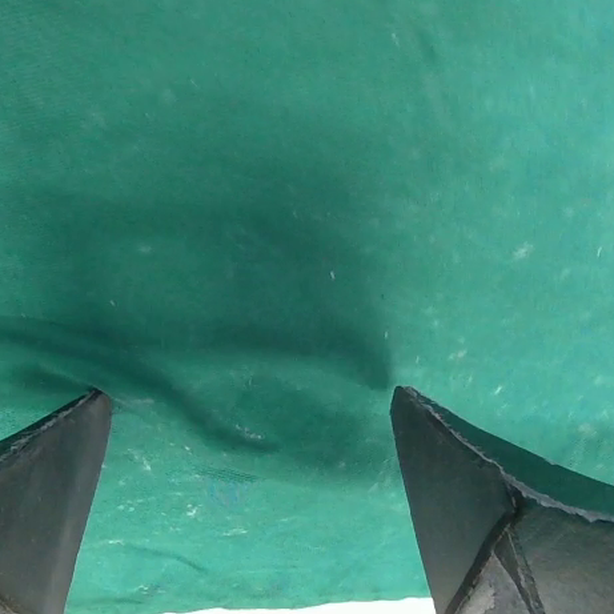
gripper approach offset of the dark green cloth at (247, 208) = 1.4 cm.
